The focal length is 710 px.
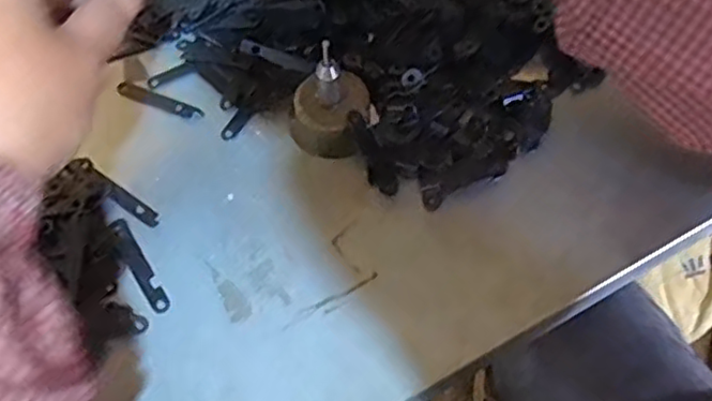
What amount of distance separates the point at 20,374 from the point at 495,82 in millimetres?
277

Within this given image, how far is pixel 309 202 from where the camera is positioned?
36.8cm

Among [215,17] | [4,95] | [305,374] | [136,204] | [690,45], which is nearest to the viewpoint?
[4,95]

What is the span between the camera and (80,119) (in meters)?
0.261

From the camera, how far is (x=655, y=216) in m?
0.349

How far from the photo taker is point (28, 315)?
0.758 ft

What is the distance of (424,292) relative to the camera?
1.113 feet

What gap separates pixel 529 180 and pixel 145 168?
204 mm

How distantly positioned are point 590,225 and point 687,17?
10.9 centimetres

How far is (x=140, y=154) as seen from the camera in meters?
0.384

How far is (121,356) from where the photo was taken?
12.94 inches

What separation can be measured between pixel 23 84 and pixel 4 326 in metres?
0.087

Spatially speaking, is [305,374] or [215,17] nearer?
[305,374]

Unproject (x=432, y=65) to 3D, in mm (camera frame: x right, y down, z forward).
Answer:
(42, -74, 390)

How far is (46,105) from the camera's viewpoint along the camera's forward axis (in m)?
0.251

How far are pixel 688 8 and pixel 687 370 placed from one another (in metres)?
0.337

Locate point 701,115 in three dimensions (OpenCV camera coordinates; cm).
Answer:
(14.9, -3.7, 30.4)

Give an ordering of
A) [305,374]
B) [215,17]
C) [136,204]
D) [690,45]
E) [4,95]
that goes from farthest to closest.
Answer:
[215,17]
[136,204]
[305,374]
[690,45]
[4,95]

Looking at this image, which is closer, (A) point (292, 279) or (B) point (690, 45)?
(B) point (690, 45)

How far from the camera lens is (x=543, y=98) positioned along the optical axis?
387 millimetres

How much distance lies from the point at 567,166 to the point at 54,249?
262 millimetres

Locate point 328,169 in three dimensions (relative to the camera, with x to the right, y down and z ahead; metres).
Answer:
(-0.015, -0.016, 0.377)

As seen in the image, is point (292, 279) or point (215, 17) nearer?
point (292, 279)
